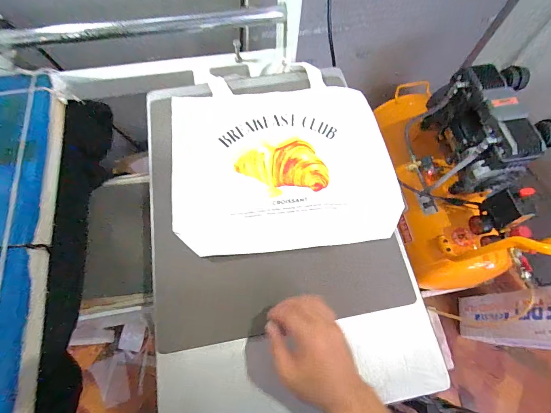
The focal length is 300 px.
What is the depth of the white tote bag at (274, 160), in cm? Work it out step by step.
Endpoints: (171, 188), (401, 189)
True span ≈ 41.1 cm
Span in pixels = sqrt((401 - 171)^2 + (189 - 188)^2) = 230 px
Distance = focal length * true span / span in pixels = 300 * 41.1 / 230 = 53.6 cm
